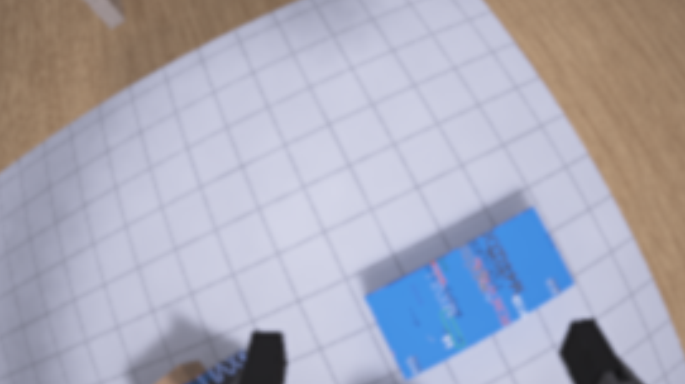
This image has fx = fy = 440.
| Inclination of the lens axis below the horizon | 74° |
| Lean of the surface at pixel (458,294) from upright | 90° |
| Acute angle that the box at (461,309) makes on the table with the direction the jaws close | 26° |
